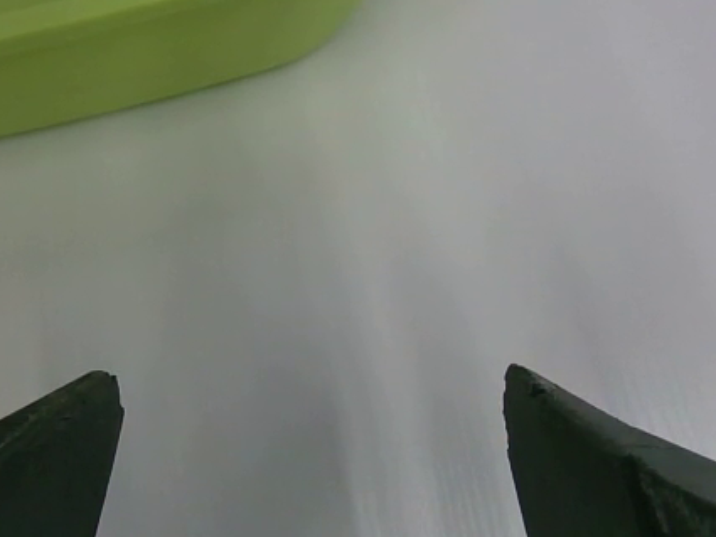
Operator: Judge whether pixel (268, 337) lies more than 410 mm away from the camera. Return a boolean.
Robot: False
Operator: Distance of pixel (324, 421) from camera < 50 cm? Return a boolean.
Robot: True
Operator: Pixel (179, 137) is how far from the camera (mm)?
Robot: The camera is 251 mm from pixel (179, 137).
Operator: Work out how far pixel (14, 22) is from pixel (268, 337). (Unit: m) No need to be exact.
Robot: It's about 0.12 m.
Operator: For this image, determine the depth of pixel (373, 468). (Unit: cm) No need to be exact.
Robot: Somewhere near 21 cm.
